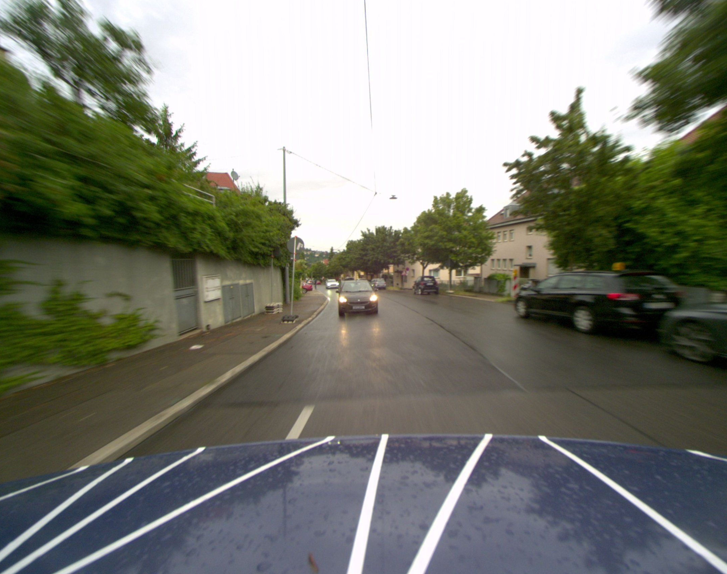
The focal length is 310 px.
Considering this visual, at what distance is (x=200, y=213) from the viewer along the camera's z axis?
807 cm

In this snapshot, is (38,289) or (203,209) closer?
(38,289)

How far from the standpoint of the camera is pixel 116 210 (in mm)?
5515

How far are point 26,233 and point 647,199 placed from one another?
15.6 meters

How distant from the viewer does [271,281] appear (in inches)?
621

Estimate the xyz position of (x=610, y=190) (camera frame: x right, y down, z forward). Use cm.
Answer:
(927, -360, 1072)

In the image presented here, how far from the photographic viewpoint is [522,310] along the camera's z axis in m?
9.46

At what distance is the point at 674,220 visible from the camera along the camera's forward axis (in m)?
10.4

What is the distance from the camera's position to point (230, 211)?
11.5m

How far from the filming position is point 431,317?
11.5 m

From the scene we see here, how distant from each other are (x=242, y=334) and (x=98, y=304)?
12.7 feet

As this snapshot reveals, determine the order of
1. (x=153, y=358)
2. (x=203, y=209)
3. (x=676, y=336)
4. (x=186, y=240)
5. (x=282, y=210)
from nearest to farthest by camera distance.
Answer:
(x=676, y=336)
(x=153, y=358)
(x=186, y=240)
(x=203, y=209)
(x=282, y=210)

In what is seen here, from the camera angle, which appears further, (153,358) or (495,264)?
(495,264)

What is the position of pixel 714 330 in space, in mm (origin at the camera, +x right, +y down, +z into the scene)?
(5168, 641, 4128)

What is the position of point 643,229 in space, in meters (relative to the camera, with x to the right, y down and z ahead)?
(10.60, -2.15, 10.71)

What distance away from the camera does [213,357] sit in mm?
6712

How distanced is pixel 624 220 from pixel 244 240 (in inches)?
595

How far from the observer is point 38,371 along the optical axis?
4.67 metres

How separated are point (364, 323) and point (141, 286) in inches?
250

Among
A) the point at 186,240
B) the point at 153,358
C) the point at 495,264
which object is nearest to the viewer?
the point at 153,358

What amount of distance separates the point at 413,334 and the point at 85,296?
6848 mm

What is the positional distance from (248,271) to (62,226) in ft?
26.5

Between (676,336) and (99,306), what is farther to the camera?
(99,306)
